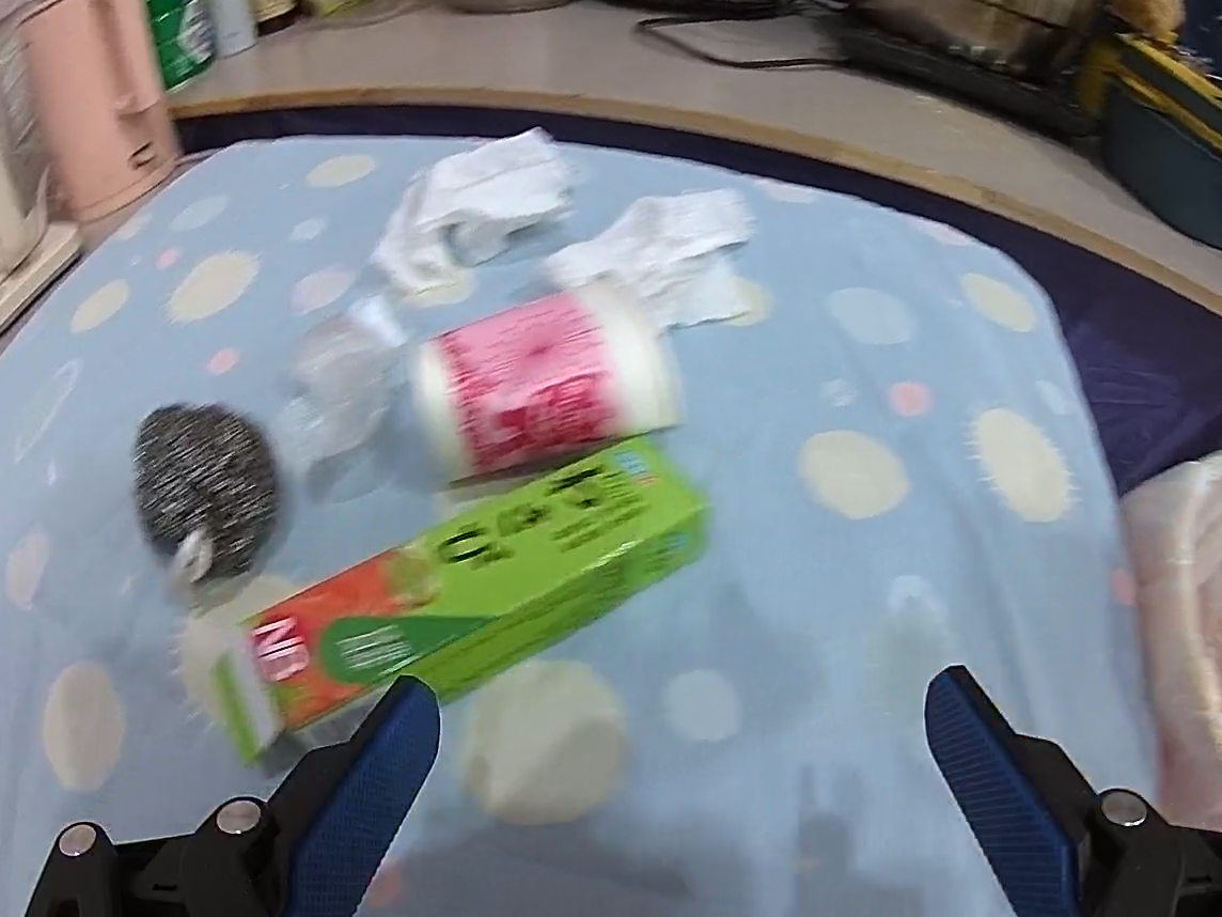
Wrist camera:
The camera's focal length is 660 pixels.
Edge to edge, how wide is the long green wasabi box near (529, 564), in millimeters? 47 mm
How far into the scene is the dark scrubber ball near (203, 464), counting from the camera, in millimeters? 174 mm
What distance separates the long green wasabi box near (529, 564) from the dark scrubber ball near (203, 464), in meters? 0.116 m
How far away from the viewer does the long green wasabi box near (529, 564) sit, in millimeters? 190 mm
